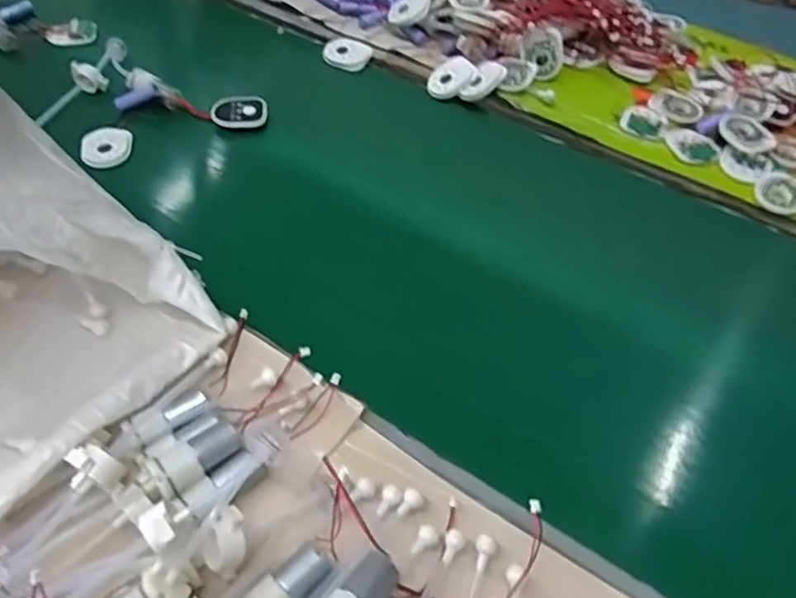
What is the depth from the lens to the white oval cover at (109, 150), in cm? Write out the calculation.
Edges: (80, 147), (132, 147)
Actual size across the line of sight ~ 5.5 cm
Size in pixels = 132 - 80 = 52 px
Focal length ~ 640 px
Distance from the camera = focal length * actual size / size in pixels = 640 * 5.5 / 52 = 67.7 cm
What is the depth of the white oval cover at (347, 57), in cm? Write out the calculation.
Edges: (324, 47), (369, 62)
Actual size across the line of sight ~ 5.9 cm
Size in pixels = sqrt((369 - 324)**2 + (62 - 47)**2) = 47 px
Distance from the camera = focal length * actual size / size in pixels = 640 * 5.9 / 47 = 80.3 cm
